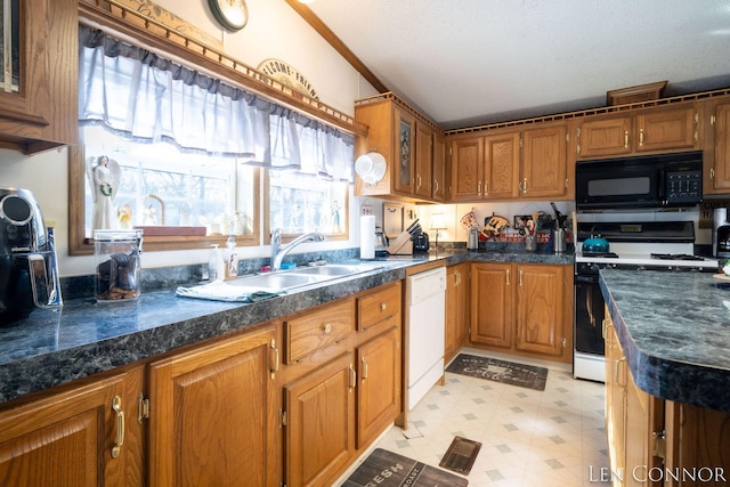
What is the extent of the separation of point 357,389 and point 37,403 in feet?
4.04

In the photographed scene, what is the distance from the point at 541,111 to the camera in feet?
10.9

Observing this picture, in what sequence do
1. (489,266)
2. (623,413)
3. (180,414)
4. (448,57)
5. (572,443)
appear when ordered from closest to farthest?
(180,414) → (623,413) → (572,443) → (448,57) → (489,266)

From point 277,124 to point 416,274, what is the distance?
3.93 ft

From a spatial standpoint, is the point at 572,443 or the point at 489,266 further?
the point at 489,266

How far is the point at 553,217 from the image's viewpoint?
3395 mm

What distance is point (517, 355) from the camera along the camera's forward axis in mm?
3111

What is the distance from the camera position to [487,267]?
317 cm

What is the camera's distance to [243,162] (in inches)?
72.4

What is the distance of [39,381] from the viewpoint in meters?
0.63

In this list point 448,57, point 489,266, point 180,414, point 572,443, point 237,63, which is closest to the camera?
point 180,414

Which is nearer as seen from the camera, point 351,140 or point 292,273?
point 292,273

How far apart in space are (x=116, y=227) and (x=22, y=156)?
1.16 feet

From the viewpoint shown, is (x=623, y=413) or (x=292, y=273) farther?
(x=292, y=273)

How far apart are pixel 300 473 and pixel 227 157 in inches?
54.8

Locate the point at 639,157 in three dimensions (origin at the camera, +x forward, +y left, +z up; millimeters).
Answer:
(2834, -2203, 687)

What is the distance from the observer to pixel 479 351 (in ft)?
10.8

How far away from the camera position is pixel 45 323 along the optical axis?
0.85 m

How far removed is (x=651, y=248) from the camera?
2.95m

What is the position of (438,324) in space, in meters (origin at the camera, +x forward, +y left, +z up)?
(2.54, -0.53, -0.58)

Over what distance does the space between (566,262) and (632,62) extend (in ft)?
4.96

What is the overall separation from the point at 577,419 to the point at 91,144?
2863 mm

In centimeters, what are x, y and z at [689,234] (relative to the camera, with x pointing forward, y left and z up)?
(283, -260, 7)
